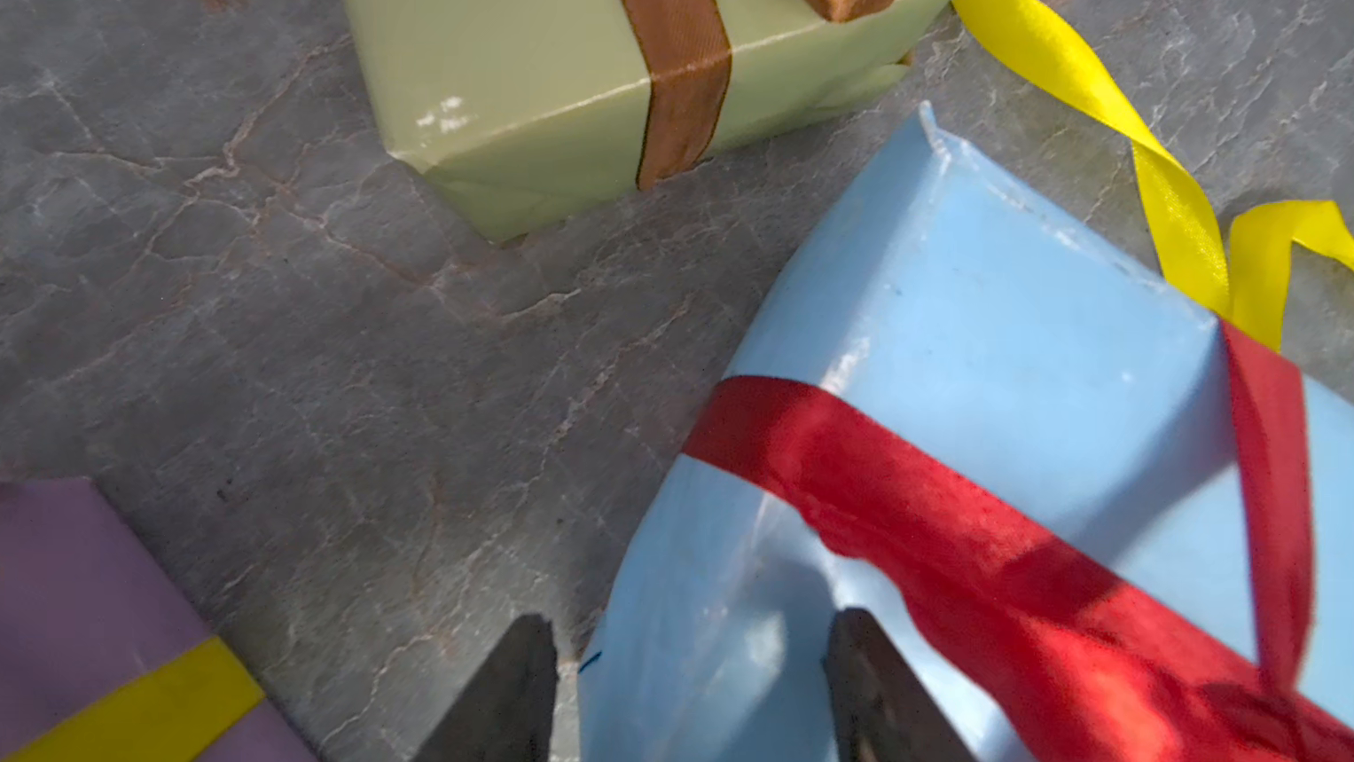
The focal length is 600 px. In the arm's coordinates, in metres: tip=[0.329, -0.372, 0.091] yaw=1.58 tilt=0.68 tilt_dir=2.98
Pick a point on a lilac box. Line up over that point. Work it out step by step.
Lilac box: pixel (67, 589)
Going straight down, the gripper lands at: (678, 648)
Gap right in the picture ≈ -0.122 m
Gap up in the picture ≈ 0.002 m
Picture right, in the arm's axes = (cos(yaw), sin(yaw)) = (cos(1.58), sin(1.58)) = (-0.009, 1.000)
Picture up, in the arm's axes = (-sin(yaw), cos(yaw)) = (-1.000, -0.009)
Move = gap right * picture right + gap up * picture up = -0.122 * (-0.009, 1.000) + 0.002 * (-1.000, -0.009) = (-0.001, -0.122) m
Target = tip + move = (0.329, -0.372) + (-0.001, -0.122) = (0.328, -0.494) m
Distance to move = sqrt((-0.001)^2 + (-0.122)^2) = 0.122 m
Lined up to begin with (within 0.02 m)? 0.122 >= 0.02, so no
